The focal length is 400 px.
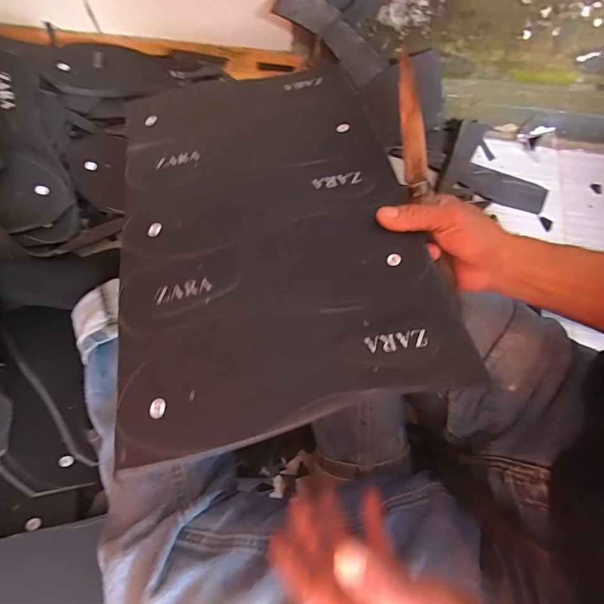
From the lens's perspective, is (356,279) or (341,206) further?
(341,206)

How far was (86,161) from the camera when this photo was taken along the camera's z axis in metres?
0.558

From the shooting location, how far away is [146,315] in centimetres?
31.4

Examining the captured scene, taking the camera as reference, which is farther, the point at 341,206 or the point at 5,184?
the point at 5,184

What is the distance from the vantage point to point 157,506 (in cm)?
31.8

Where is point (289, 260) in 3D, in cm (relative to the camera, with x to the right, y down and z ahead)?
(-1.1, -3.4, 34.0)

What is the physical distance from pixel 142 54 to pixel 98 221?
29.1 centimetres

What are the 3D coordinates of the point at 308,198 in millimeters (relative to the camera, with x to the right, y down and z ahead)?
(6, -95, 373)

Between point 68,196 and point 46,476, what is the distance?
35.2 centimetres

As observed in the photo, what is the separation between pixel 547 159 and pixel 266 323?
2.023 ft

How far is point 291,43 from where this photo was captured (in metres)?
0.624

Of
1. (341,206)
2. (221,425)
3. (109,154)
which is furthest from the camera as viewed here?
(109,154)

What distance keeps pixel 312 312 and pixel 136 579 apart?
0.240 m

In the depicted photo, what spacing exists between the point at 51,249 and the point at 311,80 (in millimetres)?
399

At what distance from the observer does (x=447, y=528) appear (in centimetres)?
35.1

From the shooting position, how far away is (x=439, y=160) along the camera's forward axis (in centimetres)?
64.2

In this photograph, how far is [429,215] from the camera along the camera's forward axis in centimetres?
33.2

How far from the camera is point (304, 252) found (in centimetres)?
34.4

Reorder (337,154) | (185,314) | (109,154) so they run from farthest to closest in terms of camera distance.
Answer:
(109,154)
(337,154)
(185,314)

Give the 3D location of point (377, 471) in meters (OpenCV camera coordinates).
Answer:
(0.080, 0.183, 0.416)

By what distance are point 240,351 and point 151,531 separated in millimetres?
157

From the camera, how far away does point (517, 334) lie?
15.88 inches
